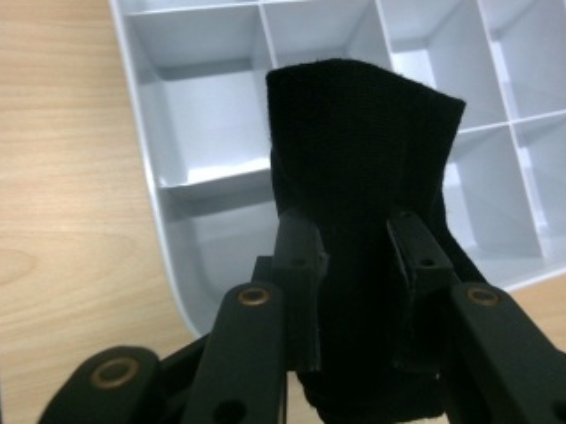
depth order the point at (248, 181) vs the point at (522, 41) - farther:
the point at (522, 41)
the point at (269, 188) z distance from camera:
22.9 centimetres
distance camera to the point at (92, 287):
21.0 centimetres
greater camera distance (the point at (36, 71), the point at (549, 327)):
the point at (549, 327)
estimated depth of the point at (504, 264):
20.2 centimetres
